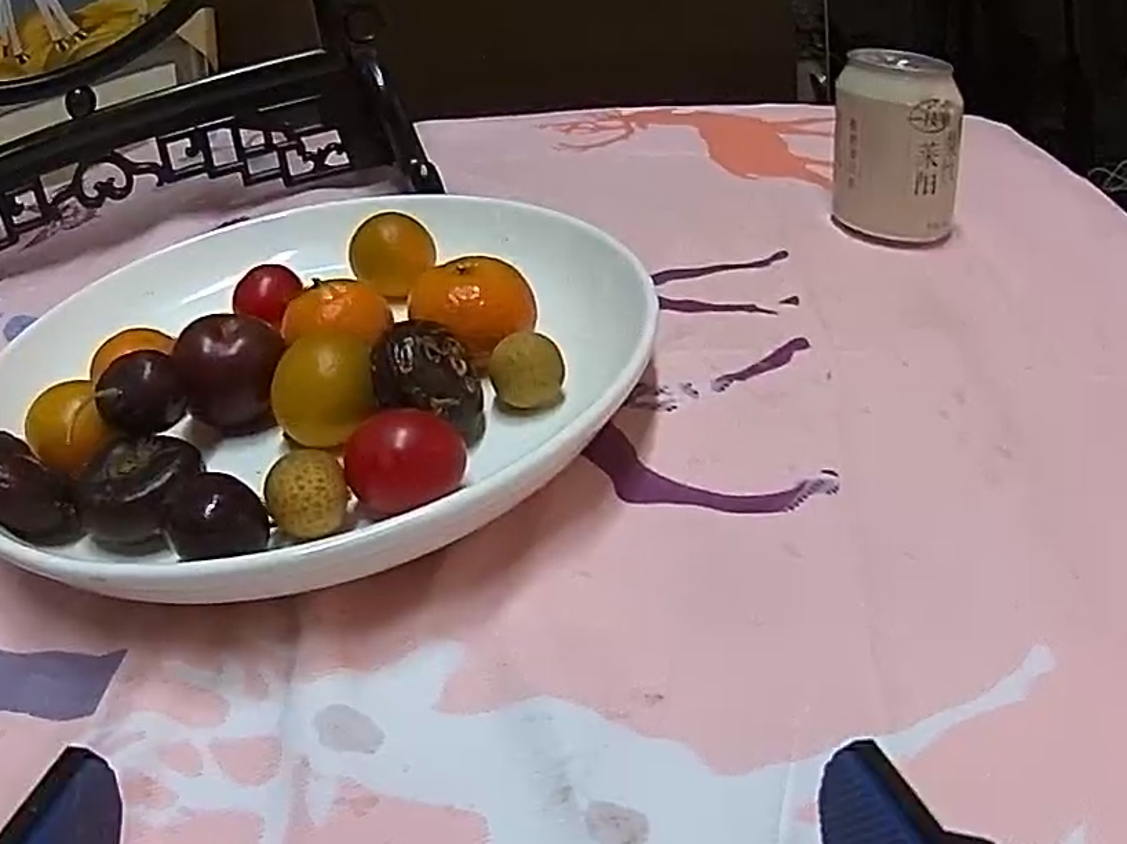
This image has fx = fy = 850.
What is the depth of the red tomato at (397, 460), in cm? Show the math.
True size ≈ 3.3 cm
Edges: (348, 480), (460, 435)
Size in pixels = √((460 − 348)² + (480 − 435)²) = 121 px
Depth = focal length × true size / size in pixels = 850 × 3.3 / 121 = 23.2 cm
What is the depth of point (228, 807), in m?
0.183
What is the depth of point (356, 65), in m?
0.458
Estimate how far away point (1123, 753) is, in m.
0.151
